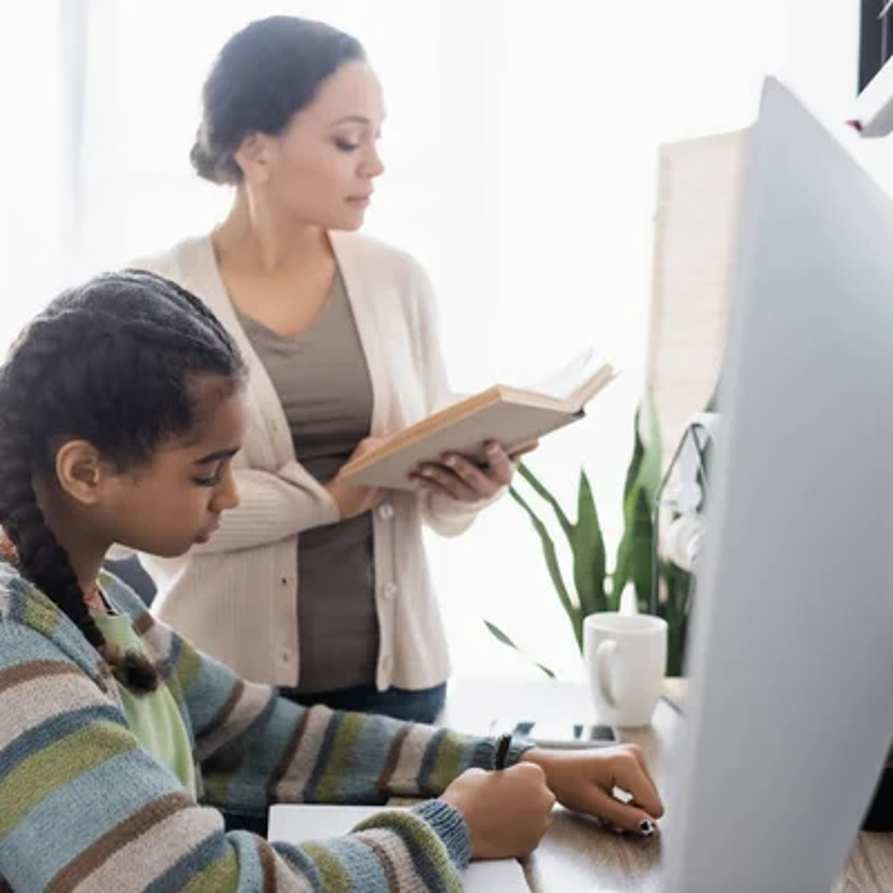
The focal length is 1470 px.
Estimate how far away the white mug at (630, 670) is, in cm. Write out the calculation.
Endpoints: (623, 613), (623, 728)
True size ≈ 11.5 cm
Size in the image = 728 − 613 = 115 px
Depth = focal length × true size ÷ size in the image = 1470 × 11.5 ÷ 115 = 147.0 cm
